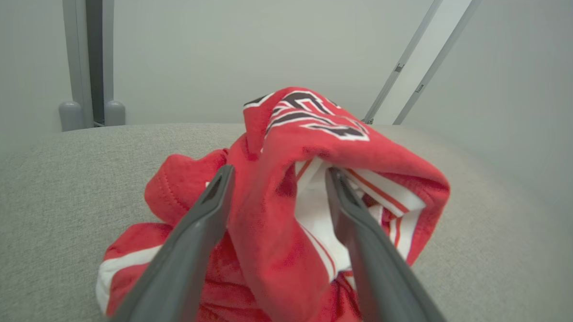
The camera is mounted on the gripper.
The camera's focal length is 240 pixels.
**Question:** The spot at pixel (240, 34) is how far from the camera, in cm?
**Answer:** approximately 57.1 centimeters

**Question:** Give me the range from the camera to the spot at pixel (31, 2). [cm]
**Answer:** approximately 33.4 centimeters

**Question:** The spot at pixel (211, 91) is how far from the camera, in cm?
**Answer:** approximately 62.4 centimeters

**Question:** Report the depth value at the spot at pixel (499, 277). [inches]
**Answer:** approximately 9.4 inches

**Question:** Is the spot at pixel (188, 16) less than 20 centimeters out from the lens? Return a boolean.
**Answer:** false

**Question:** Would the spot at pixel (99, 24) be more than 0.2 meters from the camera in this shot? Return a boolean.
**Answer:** true

